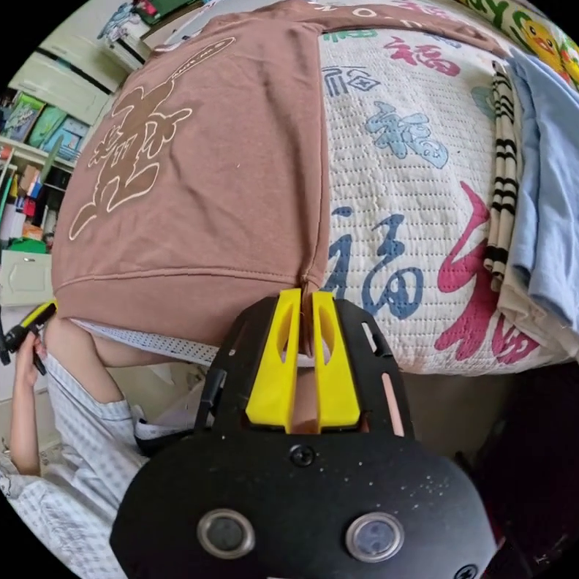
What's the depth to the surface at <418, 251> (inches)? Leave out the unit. 5.7
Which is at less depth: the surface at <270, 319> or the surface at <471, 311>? surface at <270, 319>
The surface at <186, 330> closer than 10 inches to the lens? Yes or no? yes
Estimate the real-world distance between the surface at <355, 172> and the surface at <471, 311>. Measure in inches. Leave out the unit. 6.2
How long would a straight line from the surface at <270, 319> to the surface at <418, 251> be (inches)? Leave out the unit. 5.1
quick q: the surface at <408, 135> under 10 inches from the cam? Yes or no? yes
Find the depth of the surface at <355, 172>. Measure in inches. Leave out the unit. 6.3
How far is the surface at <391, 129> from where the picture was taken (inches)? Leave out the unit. 5.8
